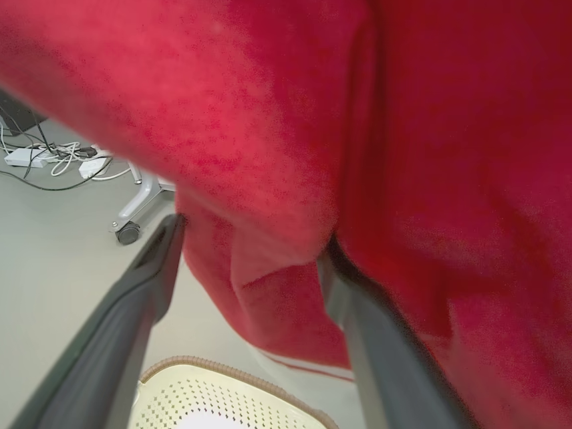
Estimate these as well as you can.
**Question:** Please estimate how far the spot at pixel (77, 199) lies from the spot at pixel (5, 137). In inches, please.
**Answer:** I get 31.9 inches.

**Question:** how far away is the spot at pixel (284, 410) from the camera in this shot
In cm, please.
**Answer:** The camera is 42.4 centimetres from the spot at pixel (284, 410).

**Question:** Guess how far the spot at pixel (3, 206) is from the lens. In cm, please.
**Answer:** Depth: 102.6 centimetres.

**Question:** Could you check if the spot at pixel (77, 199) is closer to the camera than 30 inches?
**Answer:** No

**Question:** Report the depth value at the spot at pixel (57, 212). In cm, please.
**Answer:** The camera is 98.0 centimetres from the spot at pixel (57, 212).

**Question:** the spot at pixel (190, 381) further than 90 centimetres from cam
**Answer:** No

